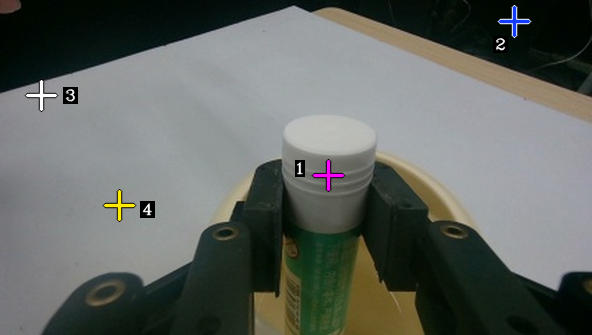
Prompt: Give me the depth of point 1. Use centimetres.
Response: 7.6 centimetres

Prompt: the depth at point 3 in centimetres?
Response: 35.5 centimetres

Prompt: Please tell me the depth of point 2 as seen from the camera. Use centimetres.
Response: 127.7 centimetres

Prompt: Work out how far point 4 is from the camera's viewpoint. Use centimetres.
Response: 23.7 centimetres

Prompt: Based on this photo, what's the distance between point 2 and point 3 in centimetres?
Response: 162.5 centimetres

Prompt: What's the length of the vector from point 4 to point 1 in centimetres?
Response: 22.0 centimetres

